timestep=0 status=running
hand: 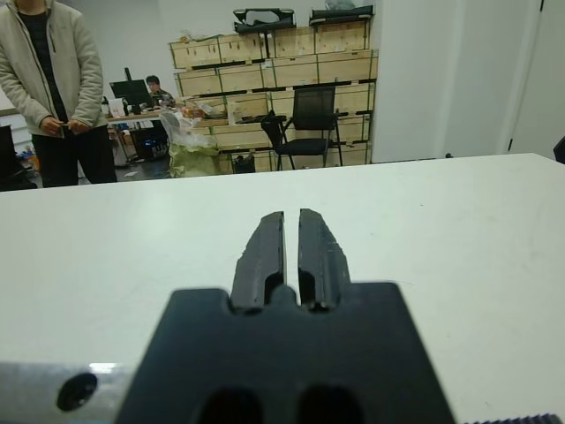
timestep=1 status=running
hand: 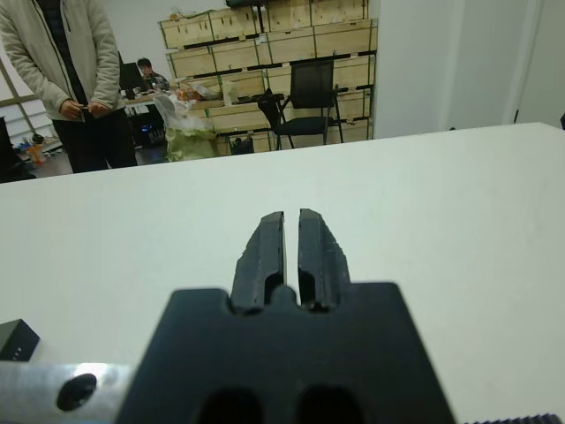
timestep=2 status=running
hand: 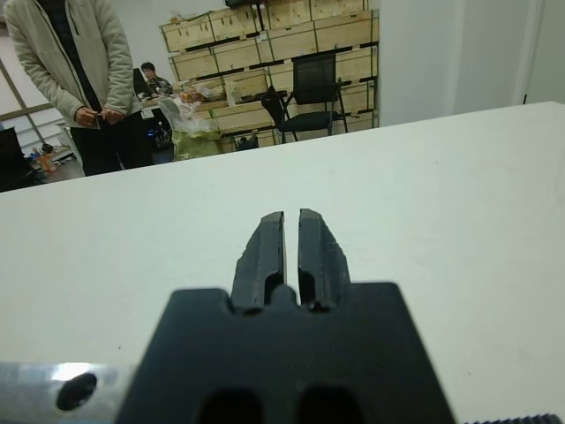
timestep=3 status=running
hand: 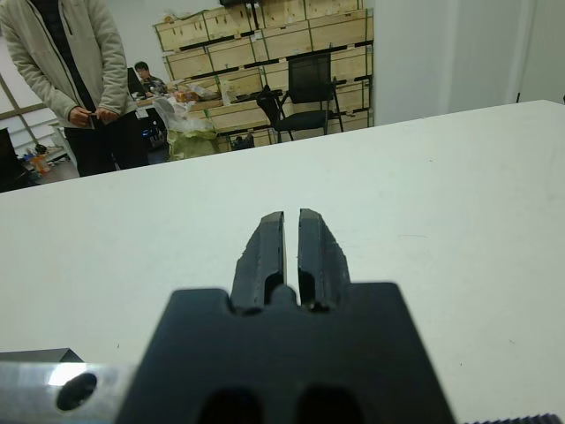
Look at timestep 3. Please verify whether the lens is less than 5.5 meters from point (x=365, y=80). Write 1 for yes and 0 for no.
1

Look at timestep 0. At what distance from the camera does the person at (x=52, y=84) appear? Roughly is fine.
1.1 meters

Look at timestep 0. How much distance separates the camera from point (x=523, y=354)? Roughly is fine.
0.2 meters

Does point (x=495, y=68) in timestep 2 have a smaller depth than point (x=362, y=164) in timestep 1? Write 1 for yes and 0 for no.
0

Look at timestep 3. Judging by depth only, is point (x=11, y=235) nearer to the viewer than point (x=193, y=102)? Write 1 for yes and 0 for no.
1

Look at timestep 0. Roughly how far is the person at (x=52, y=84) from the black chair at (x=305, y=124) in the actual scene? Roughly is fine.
1.9 meters

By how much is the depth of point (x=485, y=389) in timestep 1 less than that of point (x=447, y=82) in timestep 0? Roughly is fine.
2.3 meters

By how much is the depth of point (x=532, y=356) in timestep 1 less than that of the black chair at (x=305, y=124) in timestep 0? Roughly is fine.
2.4 meters

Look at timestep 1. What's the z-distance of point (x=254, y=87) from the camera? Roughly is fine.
2.9 meters

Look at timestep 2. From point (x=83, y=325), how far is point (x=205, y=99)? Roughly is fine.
3.2 meters

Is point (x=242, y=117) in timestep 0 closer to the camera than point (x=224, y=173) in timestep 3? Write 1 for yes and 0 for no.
0

